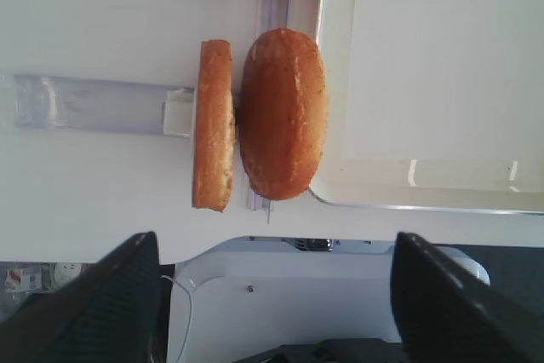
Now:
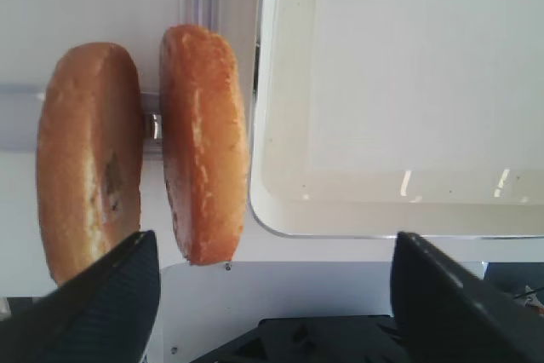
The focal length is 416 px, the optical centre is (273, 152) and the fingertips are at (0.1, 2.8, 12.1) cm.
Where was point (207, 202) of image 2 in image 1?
[303, 129]
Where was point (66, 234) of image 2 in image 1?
[213, 145]
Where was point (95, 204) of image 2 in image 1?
[231, 128]
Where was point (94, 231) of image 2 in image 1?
[230, 145]
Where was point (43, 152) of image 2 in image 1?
[203, 91]
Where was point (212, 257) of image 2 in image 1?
[298, 179]
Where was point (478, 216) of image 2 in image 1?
[477, 198]
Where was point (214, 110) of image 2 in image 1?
[307, 69]
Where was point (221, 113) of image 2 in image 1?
[312, 71]
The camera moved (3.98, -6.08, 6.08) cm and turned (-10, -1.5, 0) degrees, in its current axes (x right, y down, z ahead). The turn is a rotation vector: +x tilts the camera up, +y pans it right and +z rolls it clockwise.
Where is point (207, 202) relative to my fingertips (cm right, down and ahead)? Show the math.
In image 1: (303, 129)
Lens distortion: small
Corrected for the turn = (303, 129) rotated by (10, 1.5, 0) degrees = (315, 55)
Parallax in y = 55 - 202 = -147 px
Pixels from centre = 55 - 152 = -97 px
Depth = (focal length × move down - pixels from centre × move ahead) / parallax = (416 × (-6.08) - (-97) × 6.08) / (-147) = (-2529.28 - (-589.76)) / (-147) = -1939.52 / (-147) = 13.2 cm
Right of the camera = (x - centre x) × depth / focal length = (207 - 273) × 13.2 / 416 = -2.1 cm
Down from the camera = (y - centre y) × depth / focal length = (202 - 152) × 13.2 / 416 = 1.6 cm
From the fingertips = (right, down, depth) - fingertips = (-2.1, 1.6, 13.2) - (0.1, 2.8, 12.1) = (-2.2, -1.2, 1.1) cm
Is that point where the fingertips would close? maybe
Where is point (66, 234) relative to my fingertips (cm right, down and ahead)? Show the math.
In image 1: (213, 145)
Lens distortion: small
Corrected for the turn = (213, 145) rotated by (10, 1.5, 0) degrees = (223, 72)
Parallax in y = 72 - 234 = -162 px
Pixels from centre = 72 - 152 = -80 px
Depth = (focal length × move down - pixels from centre × move ahead) / parallax = (416 × (-6.08) - (-80) × 6.08) / (-162) = (-2529.28 - (-486.4)) / (-162) = -2042.88 / (-162) = 12.6 cm
Right of the camera = (x - centre x) × depth / focal length = (66 - 273) × 12.6 / 416 = -6.3 cm
Down from the camera = (y - centre y) × depth / focal length = (234 - 152) × 12.6 / 416 = 2.5 cm
From the fingertips = (right, down, depth) - fingertips = (-6.3, 2.5, 12.6) - (0.1, 2.8, 12.1) = (-6.4, -0.3, 0.5) cm
Is that point where the fingertips would close? no
